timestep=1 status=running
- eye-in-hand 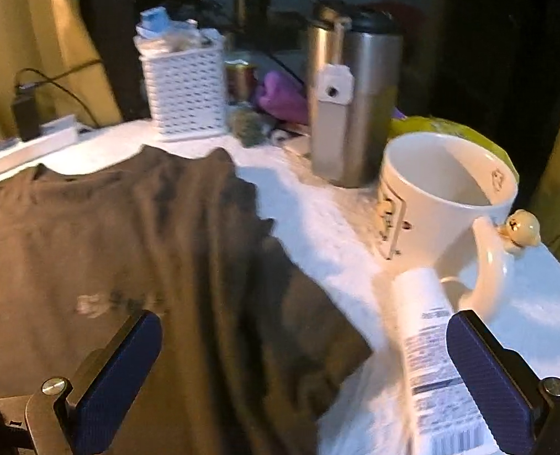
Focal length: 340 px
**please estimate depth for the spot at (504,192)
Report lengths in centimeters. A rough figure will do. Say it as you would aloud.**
twenty centimetres

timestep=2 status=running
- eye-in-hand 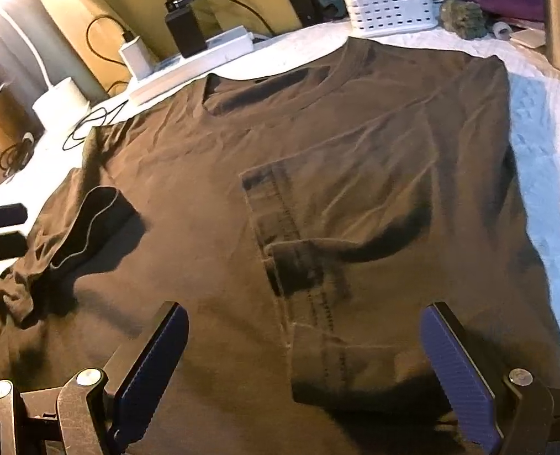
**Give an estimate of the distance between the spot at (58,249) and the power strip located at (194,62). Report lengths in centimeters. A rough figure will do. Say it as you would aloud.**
thirty centimetres

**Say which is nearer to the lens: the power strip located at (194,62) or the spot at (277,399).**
the spot at (277,399)

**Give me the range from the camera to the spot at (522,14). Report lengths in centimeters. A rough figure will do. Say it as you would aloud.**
twenty-three centimetres

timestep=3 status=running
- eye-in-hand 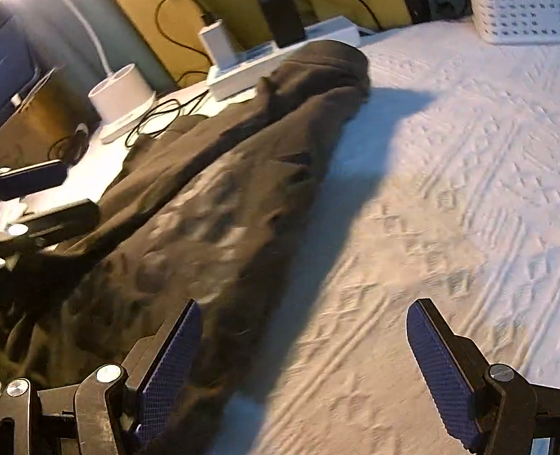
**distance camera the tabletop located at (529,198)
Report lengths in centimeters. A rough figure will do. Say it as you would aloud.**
fourteen centimetres

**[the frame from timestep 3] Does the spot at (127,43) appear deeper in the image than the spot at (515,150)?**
yes

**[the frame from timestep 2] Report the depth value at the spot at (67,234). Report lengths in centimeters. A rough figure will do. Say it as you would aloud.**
twenty-three centimetres

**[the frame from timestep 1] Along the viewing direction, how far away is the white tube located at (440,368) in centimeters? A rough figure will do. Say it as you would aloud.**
sixteen centimetres

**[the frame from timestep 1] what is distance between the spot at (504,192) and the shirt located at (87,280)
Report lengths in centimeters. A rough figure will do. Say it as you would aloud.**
thirty-one centimetres

